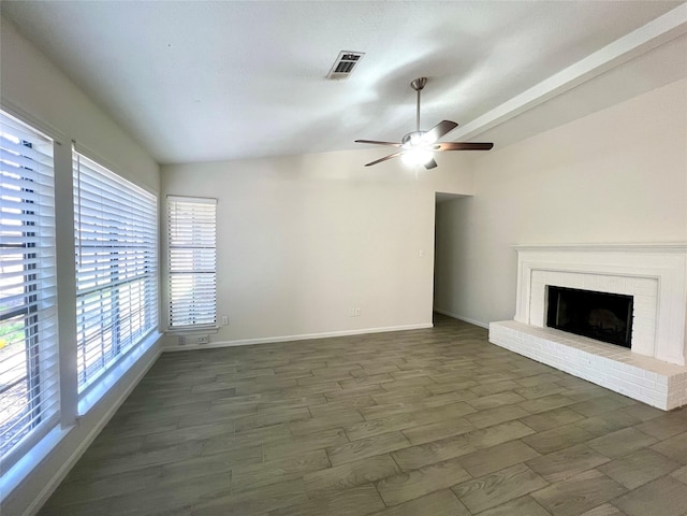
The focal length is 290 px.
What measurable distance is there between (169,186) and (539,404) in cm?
484

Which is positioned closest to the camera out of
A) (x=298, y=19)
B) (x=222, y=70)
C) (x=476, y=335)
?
(x=298, y=19)

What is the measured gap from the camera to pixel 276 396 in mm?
2744

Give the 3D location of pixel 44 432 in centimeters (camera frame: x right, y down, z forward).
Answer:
(-172, 100, 166)

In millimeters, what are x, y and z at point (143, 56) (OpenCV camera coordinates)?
(-1171, -1177, 1686)

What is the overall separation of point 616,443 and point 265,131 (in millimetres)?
4068

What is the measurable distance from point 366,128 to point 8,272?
3393 mm

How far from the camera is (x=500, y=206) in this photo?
4.85 m

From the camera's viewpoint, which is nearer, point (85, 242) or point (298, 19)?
point (298, 19)

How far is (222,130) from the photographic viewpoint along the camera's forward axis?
9.70 feet

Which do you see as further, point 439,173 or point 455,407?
point 439,173

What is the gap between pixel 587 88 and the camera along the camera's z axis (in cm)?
301

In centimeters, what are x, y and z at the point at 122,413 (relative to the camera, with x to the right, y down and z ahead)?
(-187, 131, 244)

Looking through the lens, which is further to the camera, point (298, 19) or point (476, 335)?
point (476, 335)

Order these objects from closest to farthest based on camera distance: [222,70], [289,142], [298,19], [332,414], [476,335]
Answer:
[298,19] → [222,70] → [332,414] → [289,142] → [476,335]

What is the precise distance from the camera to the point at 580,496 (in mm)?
1630

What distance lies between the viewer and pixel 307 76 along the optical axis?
218 cm

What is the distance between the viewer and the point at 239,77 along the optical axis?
2.06 metres

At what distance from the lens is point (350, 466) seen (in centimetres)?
186

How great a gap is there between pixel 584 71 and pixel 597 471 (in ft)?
10.4

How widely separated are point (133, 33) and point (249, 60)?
63 centimetres

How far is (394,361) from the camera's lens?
141 inches

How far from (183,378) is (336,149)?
3603mm
